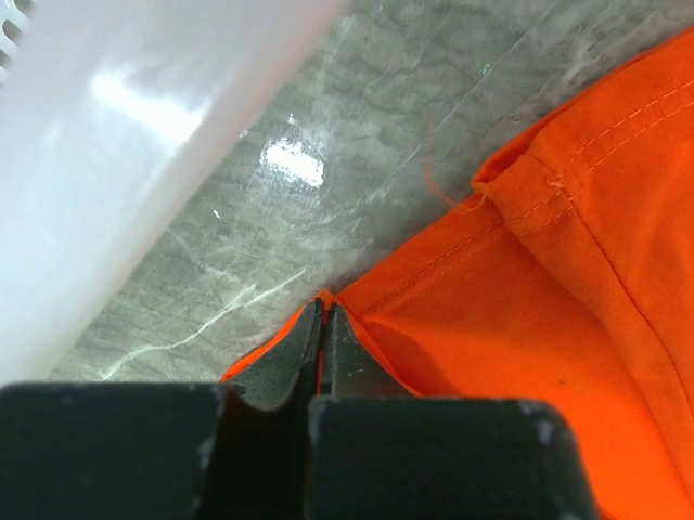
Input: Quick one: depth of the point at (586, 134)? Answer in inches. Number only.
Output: 4.6
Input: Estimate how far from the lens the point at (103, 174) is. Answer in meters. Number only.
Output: 0.147
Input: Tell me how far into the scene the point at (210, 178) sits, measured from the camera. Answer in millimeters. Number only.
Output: 144
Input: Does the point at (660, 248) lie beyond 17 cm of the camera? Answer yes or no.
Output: No
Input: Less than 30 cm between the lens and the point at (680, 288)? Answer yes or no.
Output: Yes
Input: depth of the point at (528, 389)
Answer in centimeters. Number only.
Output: 17.6
